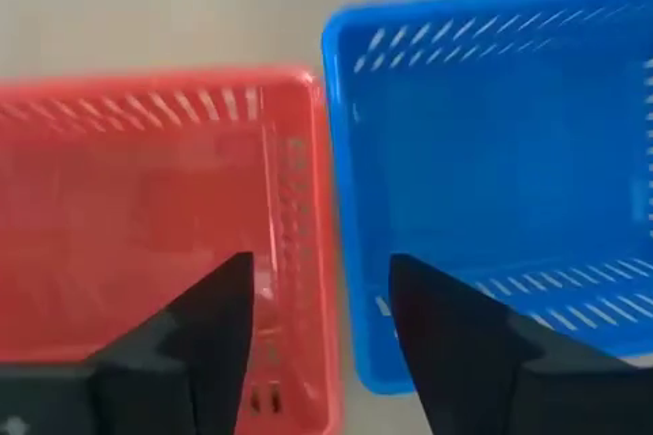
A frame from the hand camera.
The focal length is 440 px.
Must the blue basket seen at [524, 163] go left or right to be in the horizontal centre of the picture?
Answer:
Left.
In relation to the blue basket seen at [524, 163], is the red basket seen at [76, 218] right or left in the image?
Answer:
Left.
